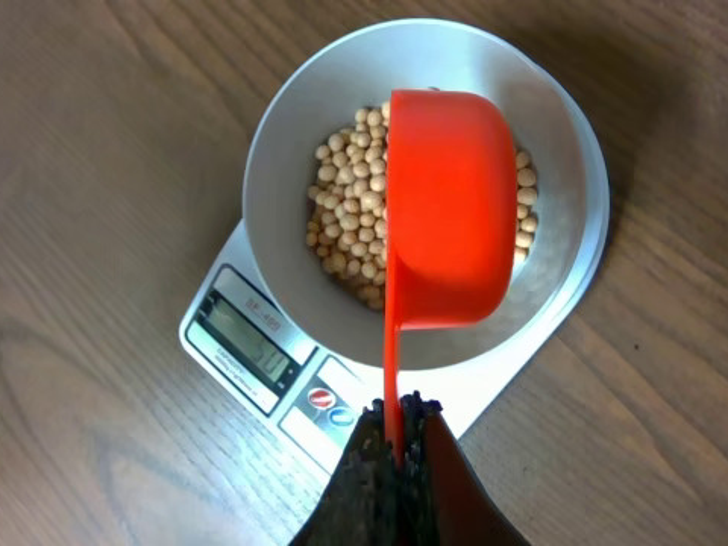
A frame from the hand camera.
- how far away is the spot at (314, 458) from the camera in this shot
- 10.2 inches.
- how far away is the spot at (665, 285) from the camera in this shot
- 8.5 inches.
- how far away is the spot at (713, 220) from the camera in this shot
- 8.2 inches.
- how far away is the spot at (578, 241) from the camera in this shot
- 5.7 inches.
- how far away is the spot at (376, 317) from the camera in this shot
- 8.0 inches.
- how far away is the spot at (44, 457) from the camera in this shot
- 13.4 inches.
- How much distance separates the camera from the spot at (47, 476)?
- 13.4 inches.
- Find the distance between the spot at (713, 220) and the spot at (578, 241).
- 4.3 inches.
